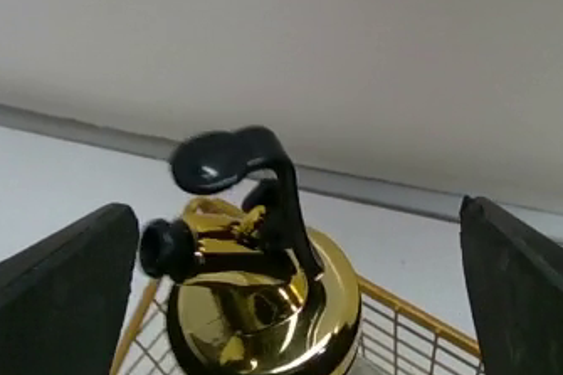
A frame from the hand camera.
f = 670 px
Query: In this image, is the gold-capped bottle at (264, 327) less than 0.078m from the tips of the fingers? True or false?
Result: True.
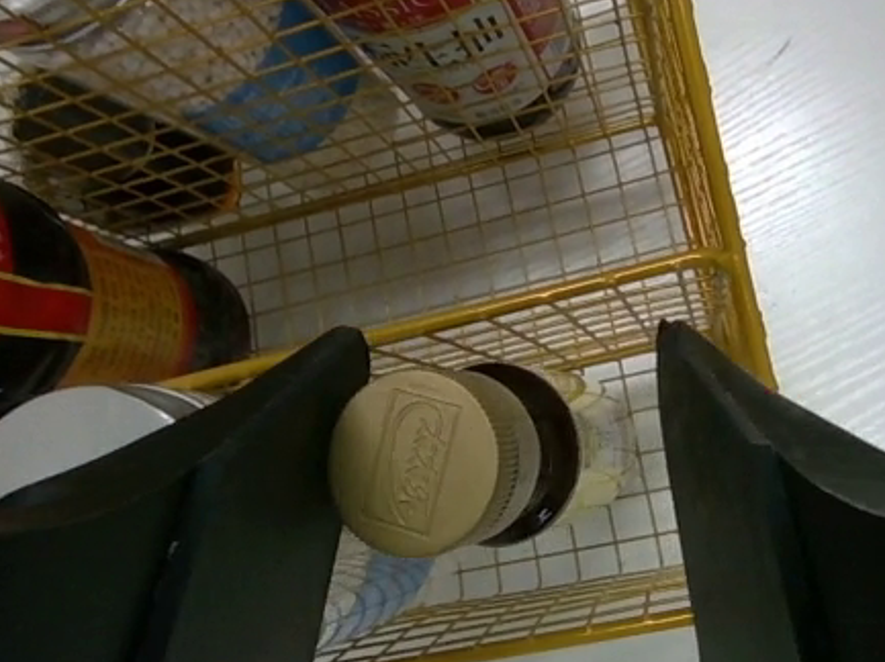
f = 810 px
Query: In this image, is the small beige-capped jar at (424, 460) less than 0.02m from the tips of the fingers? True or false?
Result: False.
